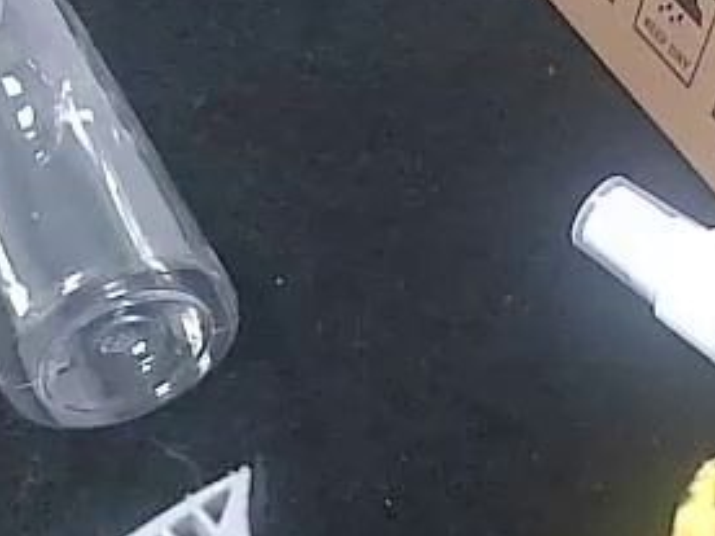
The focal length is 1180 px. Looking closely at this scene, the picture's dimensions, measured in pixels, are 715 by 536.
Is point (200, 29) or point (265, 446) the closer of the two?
point (265, 446)

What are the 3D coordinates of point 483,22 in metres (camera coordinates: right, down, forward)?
(0.032, -0.063, 0.306)

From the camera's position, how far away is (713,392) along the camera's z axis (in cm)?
23.2

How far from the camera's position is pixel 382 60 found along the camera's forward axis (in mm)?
292

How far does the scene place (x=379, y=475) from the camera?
214 millimetres

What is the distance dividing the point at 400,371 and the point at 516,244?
44 millimetres

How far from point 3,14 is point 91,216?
5.5 centimetres

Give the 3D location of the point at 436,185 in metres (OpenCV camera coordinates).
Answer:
(0.018, -0.019, 0.265)

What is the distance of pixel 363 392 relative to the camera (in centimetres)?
22.6

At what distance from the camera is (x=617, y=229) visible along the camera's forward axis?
0.797ft

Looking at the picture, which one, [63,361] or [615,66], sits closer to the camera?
[63,361]

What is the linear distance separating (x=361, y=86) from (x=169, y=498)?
0.396ft

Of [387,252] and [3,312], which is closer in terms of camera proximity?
[3,312]

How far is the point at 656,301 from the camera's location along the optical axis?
0.237 meters

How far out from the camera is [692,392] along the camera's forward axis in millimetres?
232

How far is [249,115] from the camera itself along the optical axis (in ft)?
0.904

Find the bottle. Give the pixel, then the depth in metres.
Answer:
(50, 213), 0.204 metres

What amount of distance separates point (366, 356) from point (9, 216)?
7.2 cm
